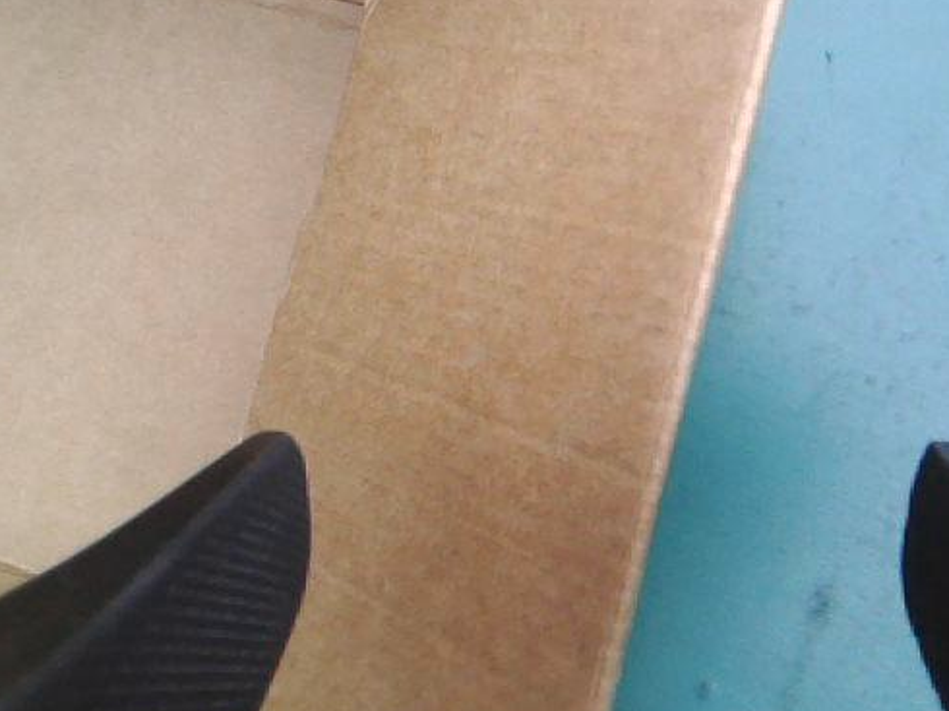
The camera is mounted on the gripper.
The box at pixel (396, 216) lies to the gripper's left.
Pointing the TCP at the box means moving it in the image up.
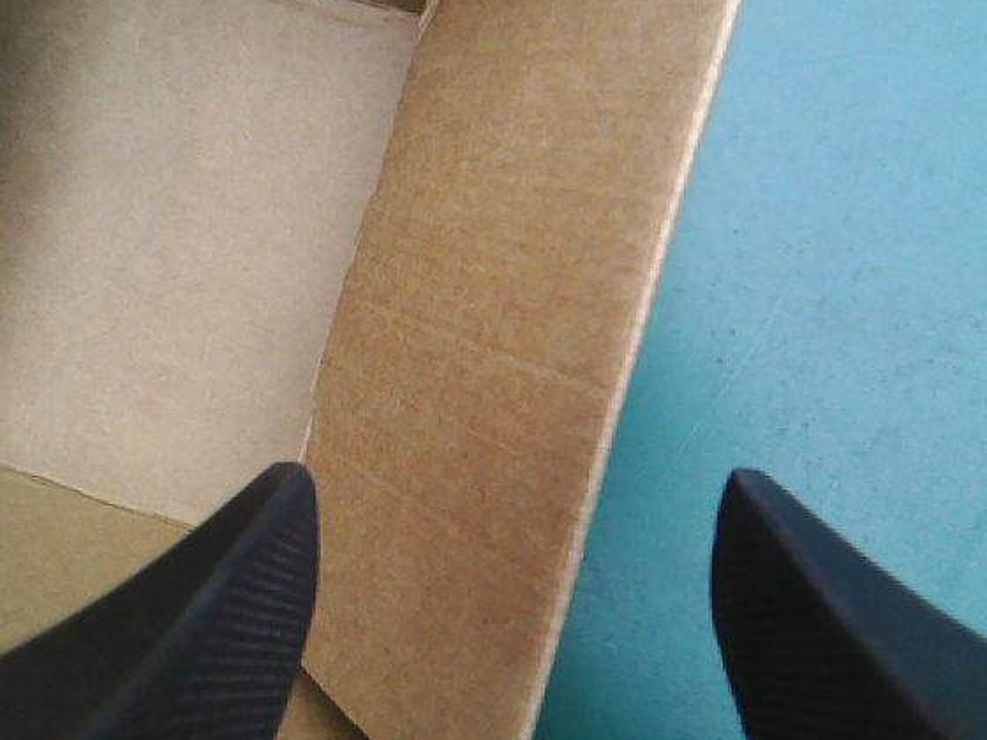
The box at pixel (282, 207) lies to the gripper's left.
